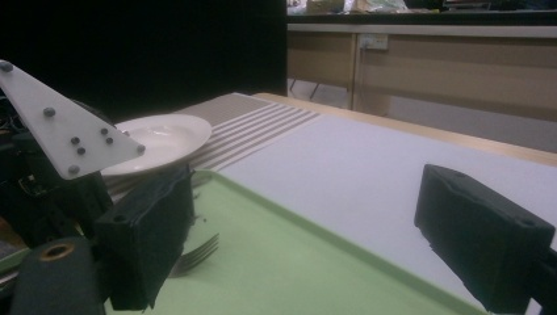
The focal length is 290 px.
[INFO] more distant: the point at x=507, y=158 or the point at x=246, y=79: the point at x=246, y=79
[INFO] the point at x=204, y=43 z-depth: 75.6 cm
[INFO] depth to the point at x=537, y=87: 89.7 cm
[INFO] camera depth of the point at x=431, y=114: 113.4 cm
